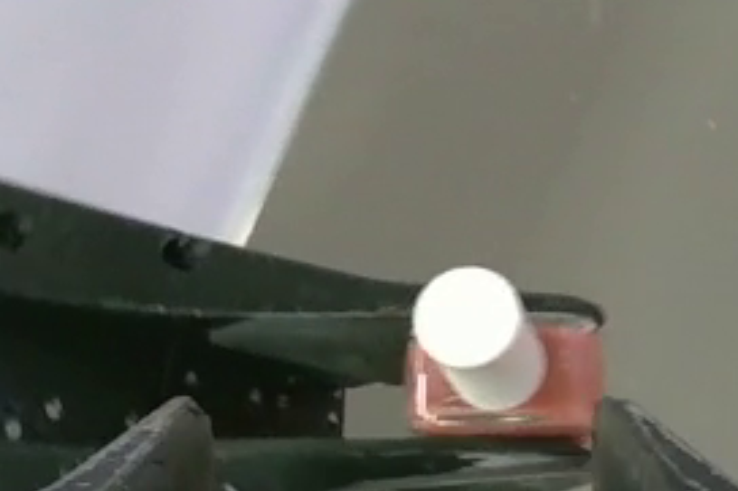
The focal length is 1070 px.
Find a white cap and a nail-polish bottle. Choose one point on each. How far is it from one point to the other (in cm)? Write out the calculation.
White cap: pixel (468, 318), depth ≈ 16.1 cm
Nail-polish bottle: pixel (492, 370), depth ≈ 16.9 cm
Offset across the image ≈ 0.9 cm
Depth offset = 16.9 - 16.1 = 0.8 cm
Total distance = sqrt(offset across the image^2 + depth offset^2) = sqrt(0.9^2 + 0.8^2) = 1.2 cm
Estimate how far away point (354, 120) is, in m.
0.851
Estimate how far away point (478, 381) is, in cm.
17.2
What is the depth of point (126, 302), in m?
0.201
